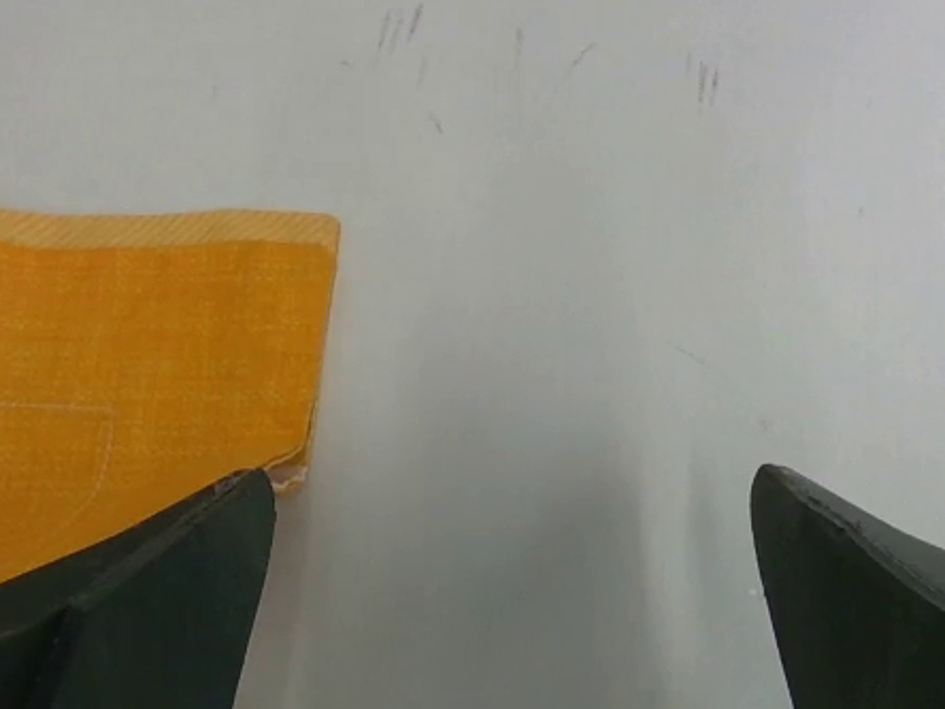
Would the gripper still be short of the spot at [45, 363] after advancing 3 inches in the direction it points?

No

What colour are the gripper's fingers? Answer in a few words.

Black or very dark grey

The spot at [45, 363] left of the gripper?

Yes

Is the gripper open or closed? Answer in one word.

Open

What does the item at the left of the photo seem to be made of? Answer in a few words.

Woven fabric

